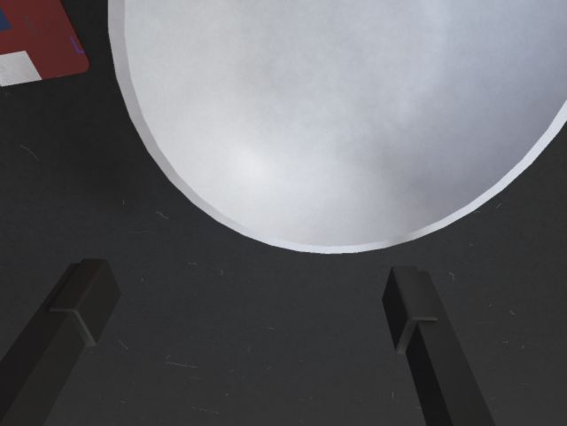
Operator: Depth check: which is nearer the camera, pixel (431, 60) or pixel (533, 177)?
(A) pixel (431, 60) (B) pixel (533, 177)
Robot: (A) pixel (431, 60)
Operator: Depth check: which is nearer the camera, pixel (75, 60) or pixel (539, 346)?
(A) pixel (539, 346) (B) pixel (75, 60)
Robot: (B) pixel (75, 60)
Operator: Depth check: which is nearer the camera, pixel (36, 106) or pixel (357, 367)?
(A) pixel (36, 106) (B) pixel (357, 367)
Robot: (A) pixel (36, 106)
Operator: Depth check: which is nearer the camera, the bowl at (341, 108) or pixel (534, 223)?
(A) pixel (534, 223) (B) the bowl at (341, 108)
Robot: (B) the bowl at (341, 108)
